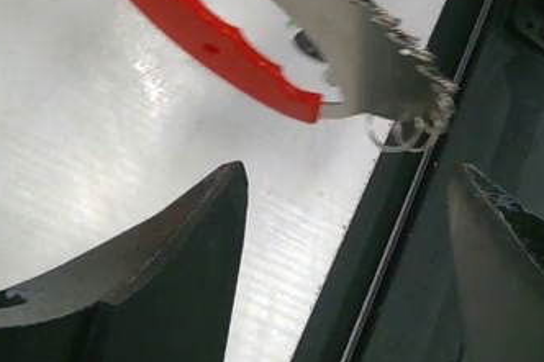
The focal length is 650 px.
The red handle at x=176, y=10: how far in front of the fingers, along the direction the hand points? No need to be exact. 4 in
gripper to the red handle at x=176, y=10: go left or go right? left
